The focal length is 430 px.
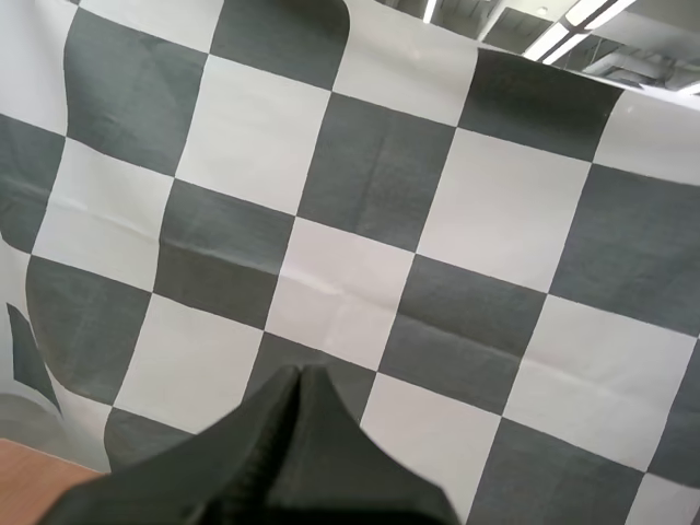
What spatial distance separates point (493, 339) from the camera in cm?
49.7

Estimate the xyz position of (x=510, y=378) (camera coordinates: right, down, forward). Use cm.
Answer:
(18.5, 13.2, 49.5)

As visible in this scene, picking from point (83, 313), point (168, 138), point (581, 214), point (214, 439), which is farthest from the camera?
point (83, 313)

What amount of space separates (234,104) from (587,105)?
407 mm

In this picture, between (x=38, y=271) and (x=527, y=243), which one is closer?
(x=527, y=243)

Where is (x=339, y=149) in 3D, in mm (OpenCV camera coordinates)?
(-16, -141, 510)

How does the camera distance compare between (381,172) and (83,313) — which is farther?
(83,313)

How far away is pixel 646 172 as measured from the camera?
0.463 meters

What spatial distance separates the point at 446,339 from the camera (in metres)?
0.508

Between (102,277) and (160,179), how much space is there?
0.150 metres

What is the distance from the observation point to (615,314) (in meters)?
0.469

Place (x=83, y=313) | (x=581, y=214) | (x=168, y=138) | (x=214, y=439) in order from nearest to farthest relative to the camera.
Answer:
(x=214, y=439)
(x=581, y=214)
(x=168, y=138)
(x=83, y=313)

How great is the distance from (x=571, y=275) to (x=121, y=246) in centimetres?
54.5

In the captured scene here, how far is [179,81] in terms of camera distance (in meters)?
0.505

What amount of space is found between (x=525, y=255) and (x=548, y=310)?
6.8cm

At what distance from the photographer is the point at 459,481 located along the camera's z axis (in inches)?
19.91

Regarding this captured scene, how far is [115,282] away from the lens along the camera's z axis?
0.545 meters

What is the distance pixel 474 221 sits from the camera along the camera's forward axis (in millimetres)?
496

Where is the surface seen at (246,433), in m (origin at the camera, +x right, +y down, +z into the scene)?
(-0.018, 0.029, 0.073)

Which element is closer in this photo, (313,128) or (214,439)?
(214,439)

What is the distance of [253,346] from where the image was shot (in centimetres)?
54.7

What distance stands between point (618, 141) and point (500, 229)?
6.24 inches

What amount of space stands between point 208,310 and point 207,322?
0.053ft
